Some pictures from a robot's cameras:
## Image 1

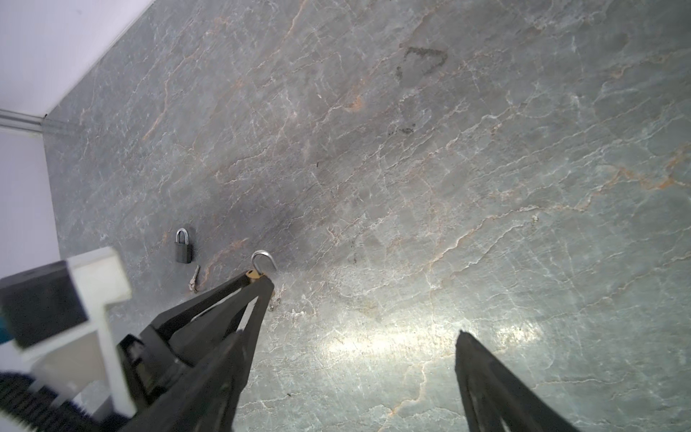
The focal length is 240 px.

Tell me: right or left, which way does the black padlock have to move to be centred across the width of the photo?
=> right
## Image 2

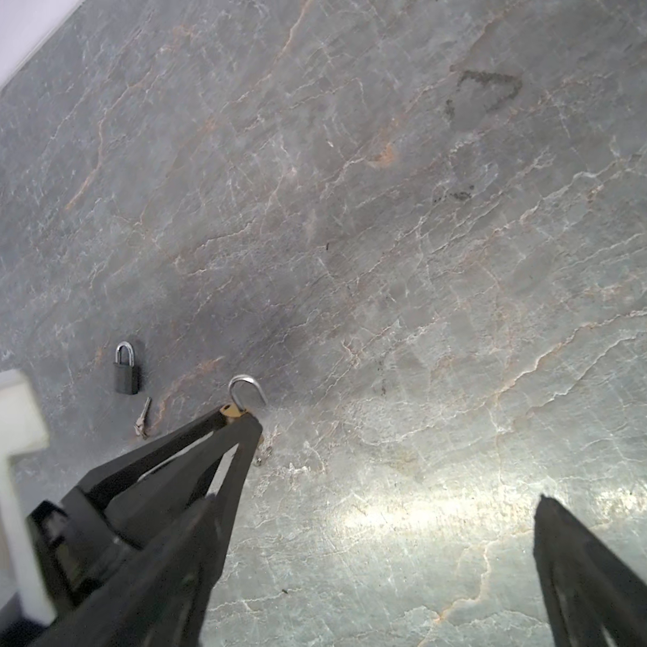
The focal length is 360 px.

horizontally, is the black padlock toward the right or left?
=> left
